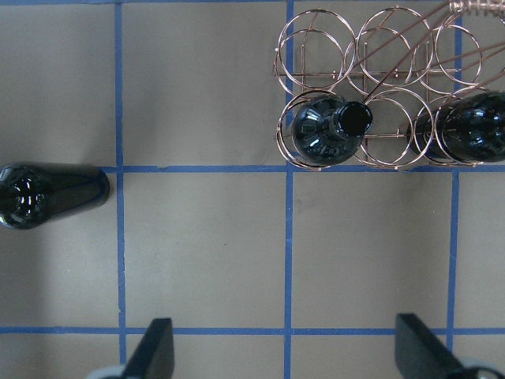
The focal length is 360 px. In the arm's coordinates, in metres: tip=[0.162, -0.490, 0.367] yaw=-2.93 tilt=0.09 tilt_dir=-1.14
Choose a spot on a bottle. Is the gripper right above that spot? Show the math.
Bottle: at (39, 193)
Where the gripper would land: (269, 228)
Gap right in the picture ≈ -0.236 m
Gap up in the picture ≈ 0.060 m
Picture right, in the arm's axes = (cos(yaw), sin(yaw)) = (cos(-2.93), sin(-2.93)) = (-0.978, -0.210)
Picture up, in the arm's axes = (-sin(yaw), cos(yaw)) = (0.210, -0.978)
Move = gap right * picture right + gap up * picture up = -0.236 * (-0.978, -0.210) + 0.060 * (0.210, -0.978) = (0.243, -0.009) m
Target = tip + move = (0.162, -0.490) + (0.243, -0.009) = (0.405, -0.499) m
Distance to move = sqrt(0.243^2 + (-0.009)^2) = 0.243 m
Lined up (within 0.02 m)? 0.243 >= 0.02, so no
